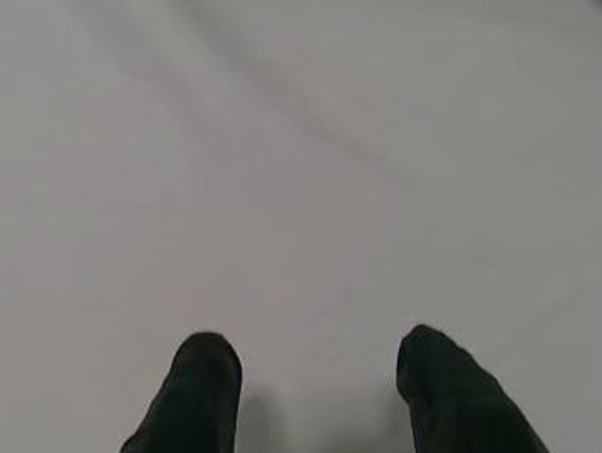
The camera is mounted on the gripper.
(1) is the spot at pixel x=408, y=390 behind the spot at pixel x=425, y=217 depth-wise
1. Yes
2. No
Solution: 2.
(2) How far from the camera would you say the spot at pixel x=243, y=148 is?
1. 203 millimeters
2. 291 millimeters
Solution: 1.
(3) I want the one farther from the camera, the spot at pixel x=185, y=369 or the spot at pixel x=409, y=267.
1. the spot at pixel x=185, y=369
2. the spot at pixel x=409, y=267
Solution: 2.
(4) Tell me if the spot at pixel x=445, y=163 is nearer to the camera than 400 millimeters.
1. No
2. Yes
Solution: 2.
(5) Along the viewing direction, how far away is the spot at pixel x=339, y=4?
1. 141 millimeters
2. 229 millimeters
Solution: 2.
